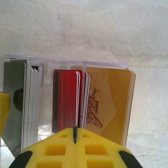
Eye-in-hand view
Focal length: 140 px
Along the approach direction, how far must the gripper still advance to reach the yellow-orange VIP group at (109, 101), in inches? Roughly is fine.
Roughly 1 inch
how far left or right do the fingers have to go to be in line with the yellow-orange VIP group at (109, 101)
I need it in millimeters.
27 millimeters to the right
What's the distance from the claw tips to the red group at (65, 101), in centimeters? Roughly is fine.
Roughly 3 centimeters
